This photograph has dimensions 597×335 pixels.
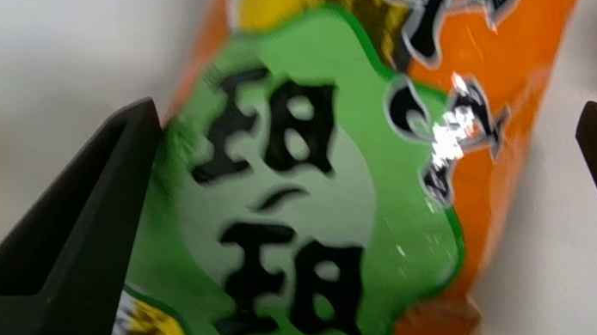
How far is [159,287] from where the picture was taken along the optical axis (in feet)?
0.37

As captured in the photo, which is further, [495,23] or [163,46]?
[163,46]

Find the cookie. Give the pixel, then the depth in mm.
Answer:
(334, 172), 103 mm

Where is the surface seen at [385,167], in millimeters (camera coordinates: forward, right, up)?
(102, 16, 0)

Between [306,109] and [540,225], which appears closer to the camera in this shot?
[306,109]

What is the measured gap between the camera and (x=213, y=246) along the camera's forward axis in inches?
4.30

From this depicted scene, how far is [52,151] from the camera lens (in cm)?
17.3

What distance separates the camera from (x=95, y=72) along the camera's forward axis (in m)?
0.17

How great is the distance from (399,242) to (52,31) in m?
0.13

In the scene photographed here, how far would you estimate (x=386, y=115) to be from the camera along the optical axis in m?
0.10

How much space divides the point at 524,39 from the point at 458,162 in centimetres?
2.8

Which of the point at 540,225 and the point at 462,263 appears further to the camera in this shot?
the point at 540,225

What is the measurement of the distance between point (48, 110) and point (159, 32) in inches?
1.65

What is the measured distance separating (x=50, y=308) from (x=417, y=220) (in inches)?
2.39

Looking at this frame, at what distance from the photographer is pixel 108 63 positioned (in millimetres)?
172

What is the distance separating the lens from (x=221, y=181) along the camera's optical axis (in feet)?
0.36

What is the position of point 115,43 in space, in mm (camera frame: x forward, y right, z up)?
(172, -56, 38)

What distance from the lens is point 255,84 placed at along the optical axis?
0.11m
